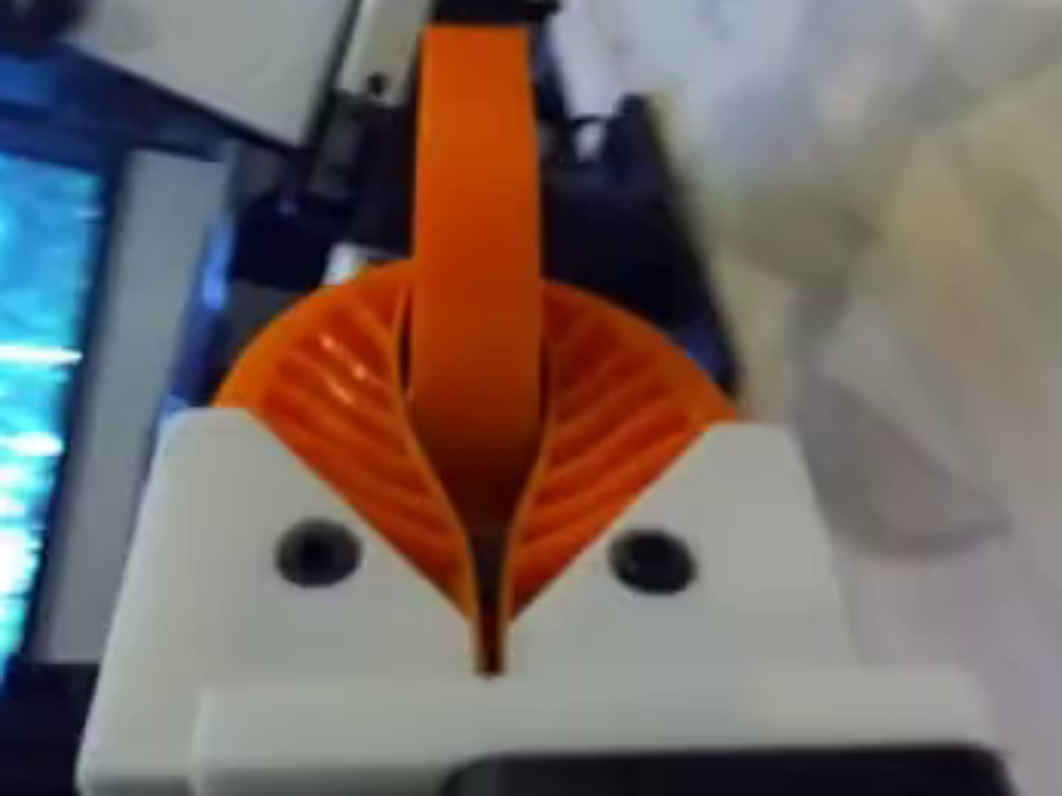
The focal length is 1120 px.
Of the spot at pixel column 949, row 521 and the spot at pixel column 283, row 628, the spot at pixel column 283, row 628 is higher.
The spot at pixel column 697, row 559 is 20.6 cm above the table.
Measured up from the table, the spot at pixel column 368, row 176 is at 17.9 cm.
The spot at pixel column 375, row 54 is 18.8 cm above the table.
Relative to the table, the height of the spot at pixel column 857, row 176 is 0.0 cm.
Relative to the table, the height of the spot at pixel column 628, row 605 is 21.2 cm.
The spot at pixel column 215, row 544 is 24.2 cm above the table.
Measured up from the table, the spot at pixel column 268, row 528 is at 23.8 cm.
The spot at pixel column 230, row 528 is 24.1 cm above the table.
